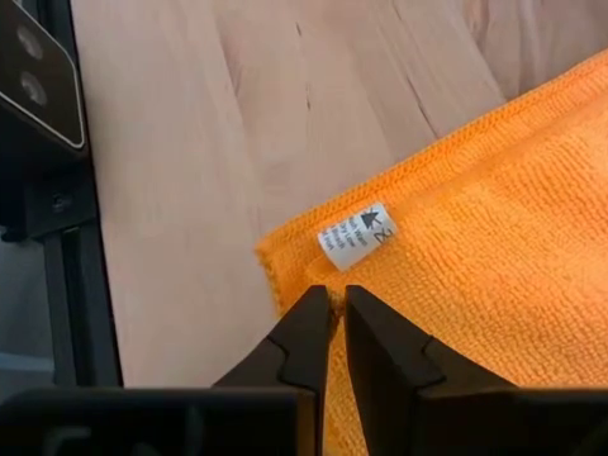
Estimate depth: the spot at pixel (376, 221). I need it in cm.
about 11.9 centimeters

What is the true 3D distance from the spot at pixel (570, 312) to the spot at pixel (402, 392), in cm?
about 7.3 centimeters

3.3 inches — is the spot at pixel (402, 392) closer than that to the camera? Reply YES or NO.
YES

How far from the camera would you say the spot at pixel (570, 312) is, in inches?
about 4.4 inches

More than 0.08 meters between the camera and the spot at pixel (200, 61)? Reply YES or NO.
YES

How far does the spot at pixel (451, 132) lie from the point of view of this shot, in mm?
about 140 millimeters

